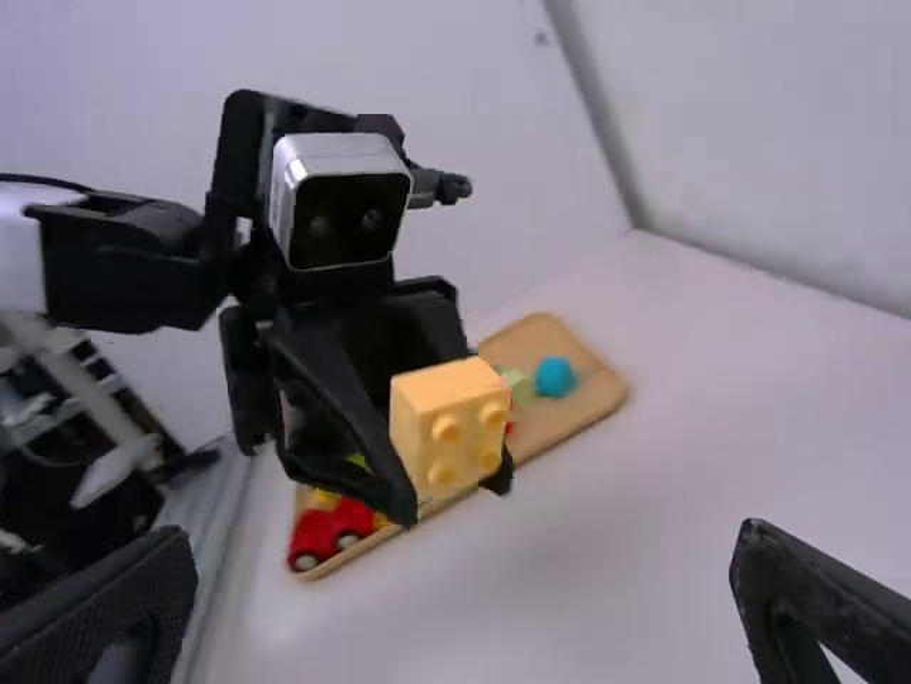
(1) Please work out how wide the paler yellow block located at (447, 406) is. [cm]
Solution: Approximately 3.6 centimeters.
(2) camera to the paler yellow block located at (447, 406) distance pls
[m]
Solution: Roughly 0.165 meters from the viewpoint.
